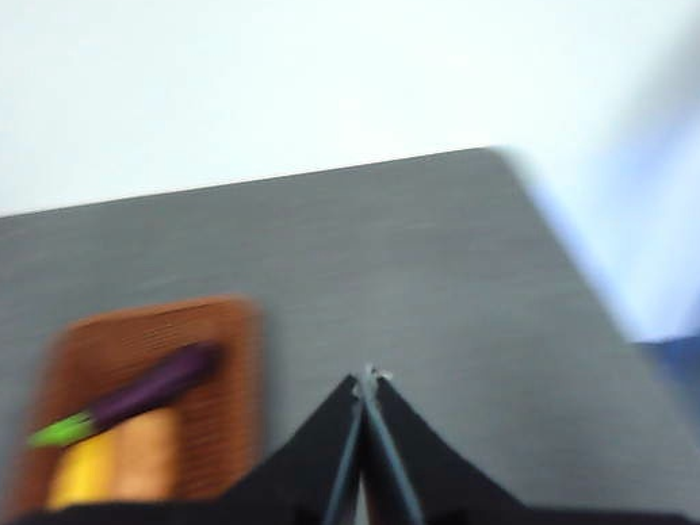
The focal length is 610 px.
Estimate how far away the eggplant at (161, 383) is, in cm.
58.1
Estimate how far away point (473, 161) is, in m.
0.97
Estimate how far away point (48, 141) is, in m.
0.80
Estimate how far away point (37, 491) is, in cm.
52.1
